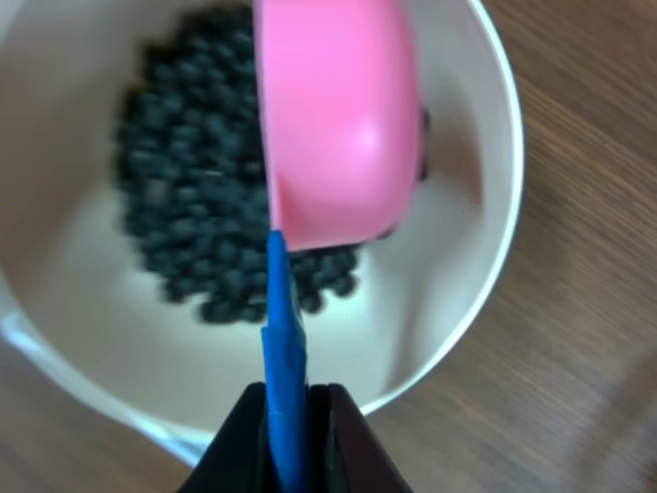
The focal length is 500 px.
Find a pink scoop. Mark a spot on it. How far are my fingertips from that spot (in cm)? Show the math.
Where the fingertips would meet: at (297, 408), depth ~ 9.5 cm
Pink scoop: at (340, 99), depth ~ 12.8 cm
Ahead = object depth - fingertip depth = 12.8 - 9.5 = 3.3 cm
Right of the fingertips ~ 1.1 cm
Down from the fingertips ~ -6.6 cm
Distance = sqrt(ahead**2 + right**2 + down**2) = sqrt(3.3**2 + 1.1**2 + (-6.6)**2) = 7.5 cm
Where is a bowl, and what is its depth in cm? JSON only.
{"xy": [157, 369], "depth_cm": 17.3}
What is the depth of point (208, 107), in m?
0.193
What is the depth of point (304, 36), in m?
0.129
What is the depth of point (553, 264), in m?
0.238
